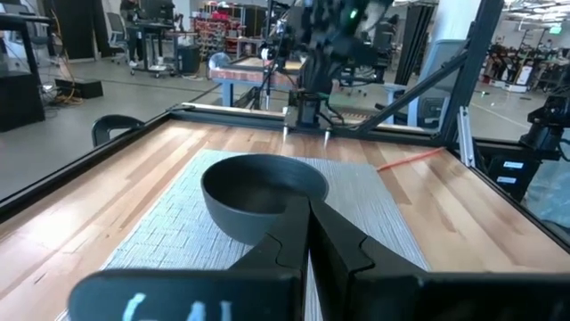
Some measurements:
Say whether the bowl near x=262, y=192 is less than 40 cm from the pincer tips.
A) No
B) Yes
B) Yes
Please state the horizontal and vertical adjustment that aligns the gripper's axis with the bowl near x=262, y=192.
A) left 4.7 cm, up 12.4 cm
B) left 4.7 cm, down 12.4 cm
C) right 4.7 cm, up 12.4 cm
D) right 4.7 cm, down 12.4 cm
B) left 4.7 cm, down 12.4 cm
